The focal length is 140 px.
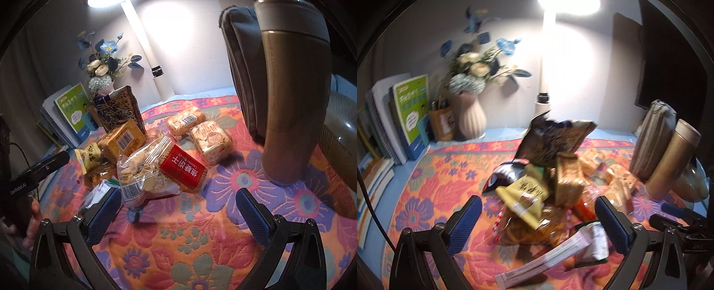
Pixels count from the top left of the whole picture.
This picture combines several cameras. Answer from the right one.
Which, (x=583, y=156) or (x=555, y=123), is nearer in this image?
(x=555, y=123)

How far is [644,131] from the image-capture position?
0.245 m

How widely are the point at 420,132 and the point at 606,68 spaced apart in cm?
73.2

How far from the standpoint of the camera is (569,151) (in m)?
0.238

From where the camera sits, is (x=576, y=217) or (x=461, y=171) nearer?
(x=576, y=217)

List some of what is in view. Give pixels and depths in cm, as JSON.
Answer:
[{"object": "floral cloth", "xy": [430, 200], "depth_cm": 21.3}, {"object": "yellow packet", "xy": [523, 196], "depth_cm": 16.2}]

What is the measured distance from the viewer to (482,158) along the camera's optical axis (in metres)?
0.337

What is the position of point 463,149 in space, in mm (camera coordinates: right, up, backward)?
(-208, 23, -357)

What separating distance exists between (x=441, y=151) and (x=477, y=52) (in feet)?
1.053

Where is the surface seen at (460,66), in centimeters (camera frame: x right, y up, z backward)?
(-21.8, 26.3, -28.8)

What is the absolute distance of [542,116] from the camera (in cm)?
18.3

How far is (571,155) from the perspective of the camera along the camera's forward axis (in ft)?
0.730

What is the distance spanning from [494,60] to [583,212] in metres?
0.425

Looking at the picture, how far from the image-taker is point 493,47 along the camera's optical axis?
308mm

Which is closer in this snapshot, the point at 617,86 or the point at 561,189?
the point at 561,189

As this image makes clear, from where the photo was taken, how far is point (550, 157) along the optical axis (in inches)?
9.05

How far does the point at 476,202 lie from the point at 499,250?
12.4 centimetres

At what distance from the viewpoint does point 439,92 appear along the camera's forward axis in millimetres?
376
